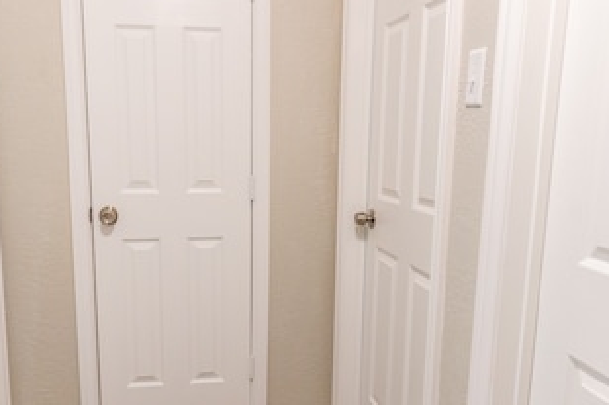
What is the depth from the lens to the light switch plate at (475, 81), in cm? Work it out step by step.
Edge pixels: (477, 47), (473, 107)
Actual size parallel to the image plane ≈ 12.7 cm
Apparent size = sqrt((477 - 473)^2 + (107 - 47)^2) = 60 px
Focal length ≈ 560 px
Distance = focal length * actual size / apparent size = 560 * 12.7 / 60 = 118.5 cm
